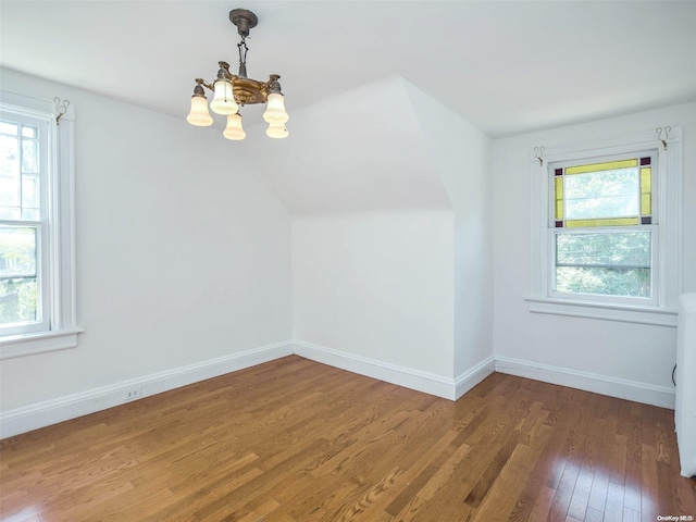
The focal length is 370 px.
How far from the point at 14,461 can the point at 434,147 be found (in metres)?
3.54

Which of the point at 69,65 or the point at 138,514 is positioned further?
the point at 69,65

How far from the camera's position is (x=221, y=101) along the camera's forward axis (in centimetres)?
163

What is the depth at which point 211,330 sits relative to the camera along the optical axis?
3.70 m

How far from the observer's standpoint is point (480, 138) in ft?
11.8

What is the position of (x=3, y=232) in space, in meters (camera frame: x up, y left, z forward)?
(0.20, 2.43, 2.58)

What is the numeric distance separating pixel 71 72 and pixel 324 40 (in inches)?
71.7

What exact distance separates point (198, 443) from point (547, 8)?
3236 mm

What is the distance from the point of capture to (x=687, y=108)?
9.47ft

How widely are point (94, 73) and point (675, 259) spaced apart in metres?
4.60

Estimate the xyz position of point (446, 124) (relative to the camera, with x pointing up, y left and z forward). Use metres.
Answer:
(1.14, -0.82, 3.05)

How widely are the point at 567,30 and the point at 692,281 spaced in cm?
228

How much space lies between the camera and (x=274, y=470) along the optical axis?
7.14ft

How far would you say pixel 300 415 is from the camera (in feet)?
9.45

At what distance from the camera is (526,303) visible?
372 cm

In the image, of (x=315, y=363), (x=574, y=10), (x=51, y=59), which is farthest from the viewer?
(x=315, y=363)

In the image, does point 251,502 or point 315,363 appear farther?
point 315,363

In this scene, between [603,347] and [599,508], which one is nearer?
[599,508]

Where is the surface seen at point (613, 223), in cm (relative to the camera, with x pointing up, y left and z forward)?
(33, -236, 324)

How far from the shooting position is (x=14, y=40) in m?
2.14

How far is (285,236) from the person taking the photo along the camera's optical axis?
4.46m

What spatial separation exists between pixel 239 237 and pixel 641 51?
11.6ft

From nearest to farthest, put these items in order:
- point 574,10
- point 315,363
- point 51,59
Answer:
point 574,10 → point 51,59 → point 315,363
